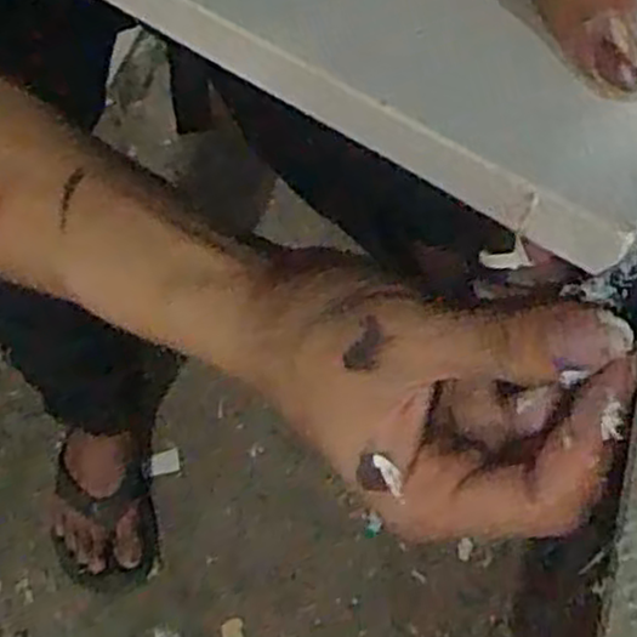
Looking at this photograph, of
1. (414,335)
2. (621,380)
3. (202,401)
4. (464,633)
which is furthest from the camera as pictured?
(202,401)

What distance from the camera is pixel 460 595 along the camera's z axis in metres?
0.927

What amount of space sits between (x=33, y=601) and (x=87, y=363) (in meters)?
0.268

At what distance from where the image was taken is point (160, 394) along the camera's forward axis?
104.9 cm

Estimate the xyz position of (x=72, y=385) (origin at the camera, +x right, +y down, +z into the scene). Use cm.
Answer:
(-28.1, 7.7, 101.9)

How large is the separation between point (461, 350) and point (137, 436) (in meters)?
0.844

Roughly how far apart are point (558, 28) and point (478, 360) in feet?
0.277

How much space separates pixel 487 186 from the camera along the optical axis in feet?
0.691

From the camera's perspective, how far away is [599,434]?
0.207 m

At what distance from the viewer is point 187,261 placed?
0.281 m

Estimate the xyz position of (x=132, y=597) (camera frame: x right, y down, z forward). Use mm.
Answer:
(-195, 295, 935)

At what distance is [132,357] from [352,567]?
1.160 feet

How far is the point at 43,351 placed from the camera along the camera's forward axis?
1.012 m

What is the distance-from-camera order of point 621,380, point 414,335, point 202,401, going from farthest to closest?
point 202,401 → point 414,335 → point 621,380

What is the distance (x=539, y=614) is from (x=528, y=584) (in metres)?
0.032

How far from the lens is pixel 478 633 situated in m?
0.908

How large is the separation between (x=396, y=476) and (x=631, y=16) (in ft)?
0.426

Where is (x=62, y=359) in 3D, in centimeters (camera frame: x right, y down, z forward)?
(-29.4, 4.8, 102.7)

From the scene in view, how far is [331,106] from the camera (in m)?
0.238

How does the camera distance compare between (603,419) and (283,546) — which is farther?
(283,546)

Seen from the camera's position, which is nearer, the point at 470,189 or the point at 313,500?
the point at 470,189

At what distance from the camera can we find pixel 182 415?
3.413 feet

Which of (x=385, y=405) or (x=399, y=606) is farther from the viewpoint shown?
(x=399, y=606)
